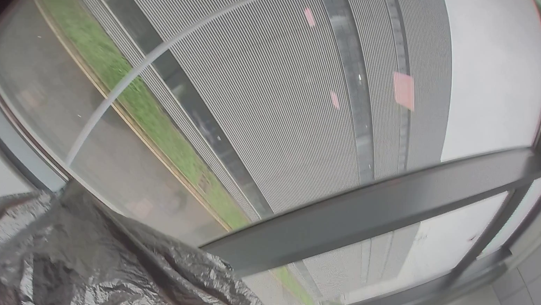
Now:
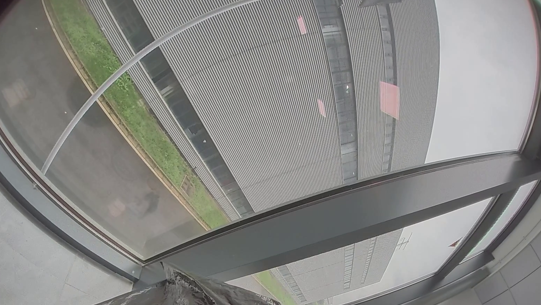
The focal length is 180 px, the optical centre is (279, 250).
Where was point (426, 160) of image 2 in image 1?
[442, 155]
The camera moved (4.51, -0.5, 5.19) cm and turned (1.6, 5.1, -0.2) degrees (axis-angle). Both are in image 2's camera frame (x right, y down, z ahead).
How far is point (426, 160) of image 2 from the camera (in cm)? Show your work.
Same point in image 1: (442, 155)
Lens distortion: too large to triangulate
Estimated depth ≈ 48.3 cm
